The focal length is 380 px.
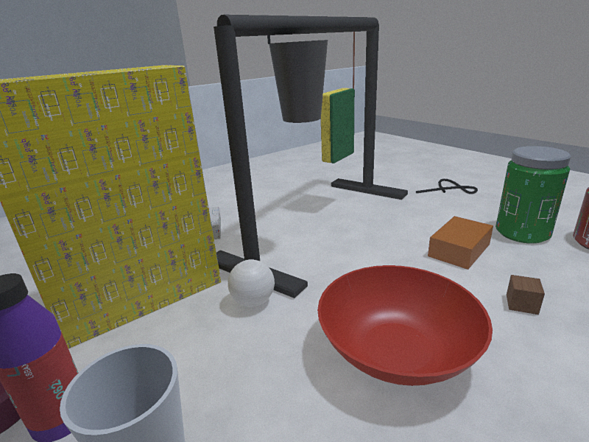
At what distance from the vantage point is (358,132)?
1271 mm

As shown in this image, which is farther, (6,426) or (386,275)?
(386,275)

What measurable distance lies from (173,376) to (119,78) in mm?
280

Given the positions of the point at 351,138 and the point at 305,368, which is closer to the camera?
the point at 305,368

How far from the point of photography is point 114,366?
27.2cm

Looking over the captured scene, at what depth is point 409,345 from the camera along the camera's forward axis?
1.266 ft

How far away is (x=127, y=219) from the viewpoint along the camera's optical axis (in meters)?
0.409

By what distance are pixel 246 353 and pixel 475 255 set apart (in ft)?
1.110

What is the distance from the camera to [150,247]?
436mm

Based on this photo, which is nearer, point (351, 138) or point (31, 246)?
point (31, 246)

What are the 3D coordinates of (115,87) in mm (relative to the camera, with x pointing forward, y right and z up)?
(362, -173, 129)

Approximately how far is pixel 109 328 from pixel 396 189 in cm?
55.8

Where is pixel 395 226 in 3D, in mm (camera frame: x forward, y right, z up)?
(635, 171, -9)

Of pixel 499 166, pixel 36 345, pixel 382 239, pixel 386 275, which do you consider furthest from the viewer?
pixel 499 166

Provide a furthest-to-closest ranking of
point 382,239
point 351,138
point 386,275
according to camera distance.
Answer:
point 351,138
point 382,239
point 386,275

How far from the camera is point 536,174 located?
51.5 centimetres

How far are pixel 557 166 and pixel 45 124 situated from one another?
603 millimetres

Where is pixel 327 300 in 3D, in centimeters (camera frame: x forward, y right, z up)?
(39.8, 3.5, -8.4)

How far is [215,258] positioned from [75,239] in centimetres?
16.7

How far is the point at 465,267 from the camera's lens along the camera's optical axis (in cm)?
51.0

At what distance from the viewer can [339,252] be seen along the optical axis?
570 millimetres

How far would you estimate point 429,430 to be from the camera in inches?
12.09

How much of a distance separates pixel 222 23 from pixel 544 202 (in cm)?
48.0
